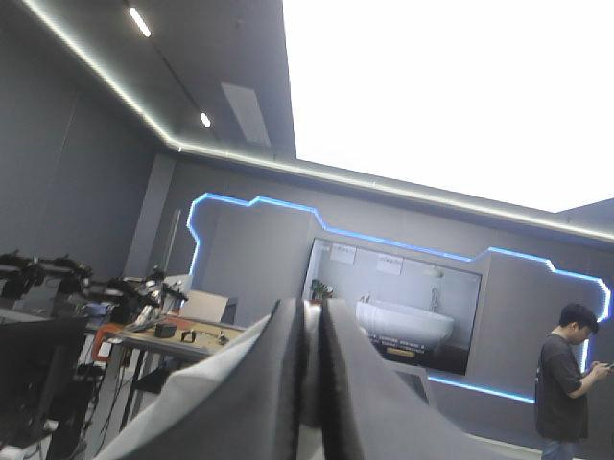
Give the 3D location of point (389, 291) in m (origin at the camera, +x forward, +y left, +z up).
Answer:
(5.104, -0.898, -0.911)

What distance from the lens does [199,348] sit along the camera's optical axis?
234.0cm

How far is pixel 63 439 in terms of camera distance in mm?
2360

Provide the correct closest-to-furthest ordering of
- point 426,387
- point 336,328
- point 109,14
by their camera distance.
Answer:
point 336,328
point 109,14
point 426,387

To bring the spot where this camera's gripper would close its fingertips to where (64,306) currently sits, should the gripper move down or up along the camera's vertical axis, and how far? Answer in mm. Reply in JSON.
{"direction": "down", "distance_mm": 539}

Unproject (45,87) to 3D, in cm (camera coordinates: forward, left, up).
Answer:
(338.7, 184.7, 84.9)

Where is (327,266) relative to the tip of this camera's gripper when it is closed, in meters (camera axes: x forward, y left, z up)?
(5.043, -0.229, -0.619)

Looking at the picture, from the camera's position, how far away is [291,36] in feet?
8.352

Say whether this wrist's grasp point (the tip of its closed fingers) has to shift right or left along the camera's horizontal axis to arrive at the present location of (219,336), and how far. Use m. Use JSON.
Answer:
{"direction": "left", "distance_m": 0.501}

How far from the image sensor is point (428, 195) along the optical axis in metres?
4.820

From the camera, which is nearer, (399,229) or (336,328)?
(336,328)

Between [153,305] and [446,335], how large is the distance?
3.415m

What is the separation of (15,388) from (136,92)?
2642 mm

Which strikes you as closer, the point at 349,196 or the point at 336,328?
the point at 336,328

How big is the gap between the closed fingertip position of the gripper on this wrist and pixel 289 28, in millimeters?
2539

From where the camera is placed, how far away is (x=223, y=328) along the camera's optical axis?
2.951 meters

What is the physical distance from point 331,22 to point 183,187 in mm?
3440

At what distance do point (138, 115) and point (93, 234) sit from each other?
120.1 centimetres

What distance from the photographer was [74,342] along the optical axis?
7.020ft

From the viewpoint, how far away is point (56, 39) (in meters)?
3.064

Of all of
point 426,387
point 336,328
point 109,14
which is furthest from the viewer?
point 426,387

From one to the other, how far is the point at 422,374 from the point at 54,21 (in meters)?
4.292

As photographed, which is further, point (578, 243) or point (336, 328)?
point (578, 243)

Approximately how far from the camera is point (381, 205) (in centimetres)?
525.1

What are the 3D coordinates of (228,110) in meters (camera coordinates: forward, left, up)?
(3.891, 0.638, 0.795)

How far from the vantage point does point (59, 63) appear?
11.127 ft

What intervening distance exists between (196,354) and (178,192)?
131.26 inches
